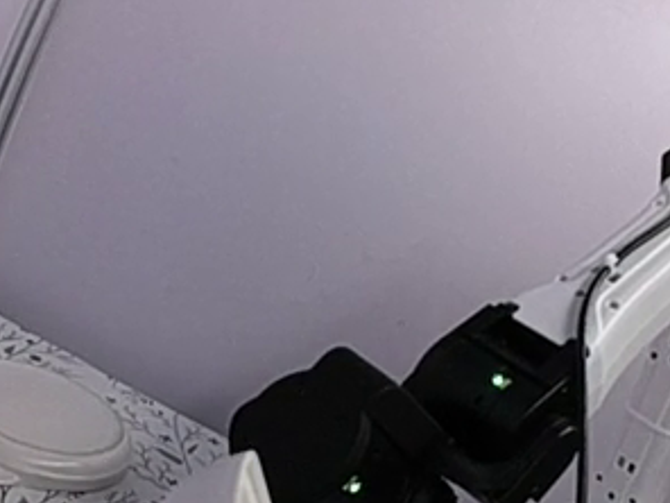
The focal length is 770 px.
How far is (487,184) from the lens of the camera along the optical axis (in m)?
0.80

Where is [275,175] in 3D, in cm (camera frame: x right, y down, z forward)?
(-6.5, -8.2, 83.2)

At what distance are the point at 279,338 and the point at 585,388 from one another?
0.52 m

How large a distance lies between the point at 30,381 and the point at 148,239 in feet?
0.83

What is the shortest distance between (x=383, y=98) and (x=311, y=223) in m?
0.15

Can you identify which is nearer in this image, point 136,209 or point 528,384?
point 528,384

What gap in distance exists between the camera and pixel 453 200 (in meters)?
0.80

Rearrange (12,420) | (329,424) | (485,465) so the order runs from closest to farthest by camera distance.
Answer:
(329,424) → (485,465) → (12,420)

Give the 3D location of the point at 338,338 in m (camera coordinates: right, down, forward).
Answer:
(0.004, 0.094, 0.830)

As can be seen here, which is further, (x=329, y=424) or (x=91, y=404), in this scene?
(x=91, y=404)

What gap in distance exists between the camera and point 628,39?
76.7 cm

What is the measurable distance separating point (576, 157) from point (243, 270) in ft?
1.24

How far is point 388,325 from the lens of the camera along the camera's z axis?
0.82 m

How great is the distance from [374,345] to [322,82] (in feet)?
0.94

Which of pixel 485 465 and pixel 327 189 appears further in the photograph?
pixel 327 189

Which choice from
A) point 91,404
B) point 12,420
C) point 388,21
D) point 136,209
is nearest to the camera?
point 12,420

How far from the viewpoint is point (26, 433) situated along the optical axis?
55.7 cm

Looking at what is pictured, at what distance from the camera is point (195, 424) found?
0.80m

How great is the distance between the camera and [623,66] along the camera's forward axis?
0.77m

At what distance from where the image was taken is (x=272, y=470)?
289 mm

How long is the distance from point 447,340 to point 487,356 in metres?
0.02

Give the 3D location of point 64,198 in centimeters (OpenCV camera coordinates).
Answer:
(-31.8, -6.7, 87.4)

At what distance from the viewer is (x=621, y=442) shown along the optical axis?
525 mm
